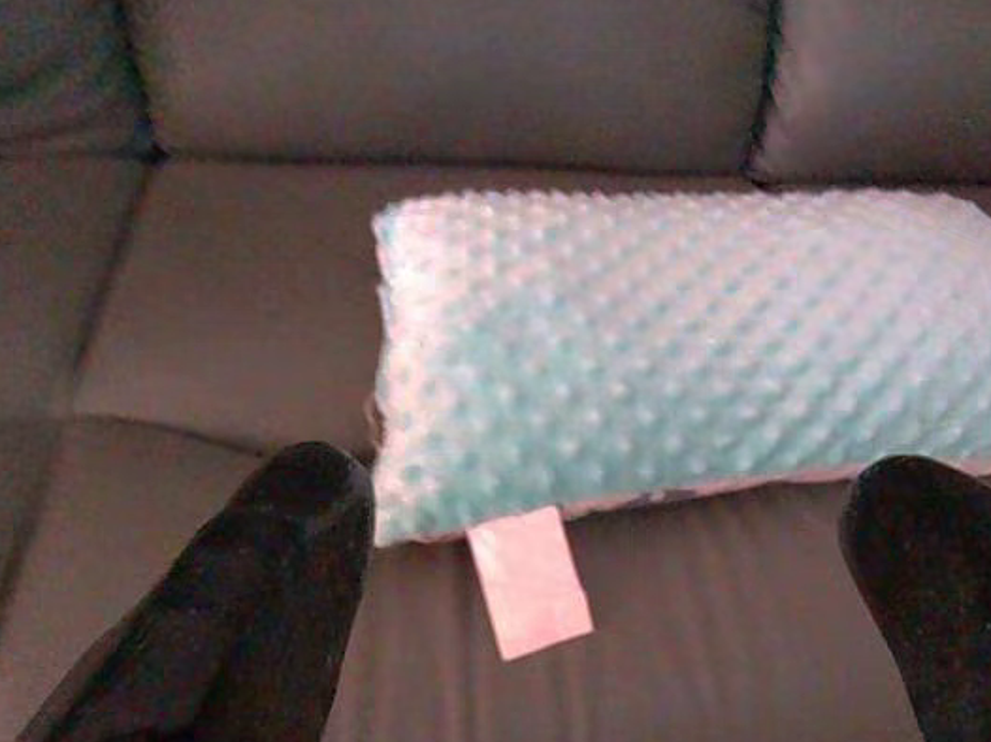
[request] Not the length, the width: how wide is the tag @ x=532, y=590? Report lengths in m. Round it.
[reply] 0.05 metres
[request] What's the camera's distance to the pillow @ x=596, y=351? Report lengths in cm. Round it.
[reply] 39 centimetres
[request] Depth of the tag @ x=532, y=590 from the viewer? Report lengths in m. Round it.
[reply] 0.38 metres
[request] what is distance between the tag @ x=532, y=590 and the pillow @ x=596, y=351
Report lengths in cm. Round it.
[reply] 12 centimetres
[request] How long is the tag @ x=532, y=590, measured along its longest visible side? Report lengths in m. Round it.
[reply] 0.07 metres
